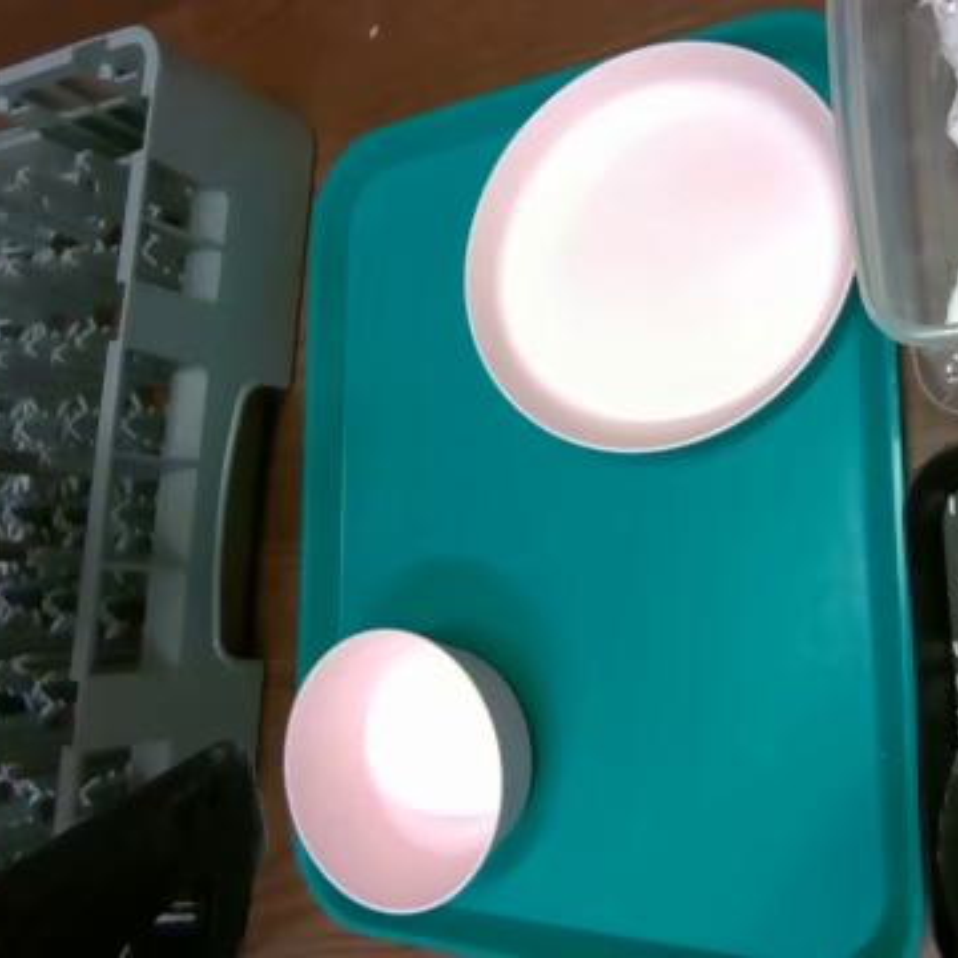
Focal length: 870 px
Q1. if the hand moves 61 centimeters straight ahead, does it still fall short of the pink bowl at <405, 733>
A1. No.

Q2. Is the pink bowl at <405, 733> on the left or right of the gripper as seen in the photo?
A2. Left.

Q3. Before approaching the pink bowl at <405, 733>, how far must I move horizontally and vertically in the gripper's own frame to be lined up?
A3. 9.5 centimeters to the left; 21.7 centimeters down.

